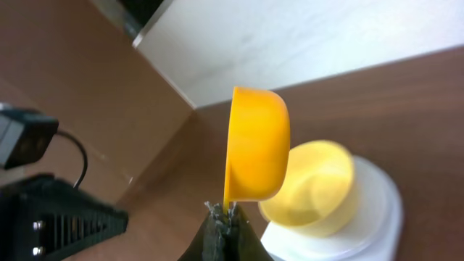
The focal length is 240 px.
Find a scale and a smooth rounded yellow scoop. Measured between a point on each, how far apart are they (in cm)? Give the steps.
Scale: at (365, 242), depth ≈ 23.5 cm
Smooth rounded yellow scoop: at (258, 141), depth ≈ 9.4 cm
Difference in the image plane ≈ 16.5 cm
Depth difference = 23.5 - 9.4 = 14.1 cm
Total distance = √(difference in the image plane² + depth difference²) = √(16.5² + 14.1²) = 21.7 cm
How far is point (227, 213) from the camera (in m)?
0.086
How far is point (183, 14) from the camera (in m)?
0.686
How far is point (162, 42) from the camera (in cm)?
85.3
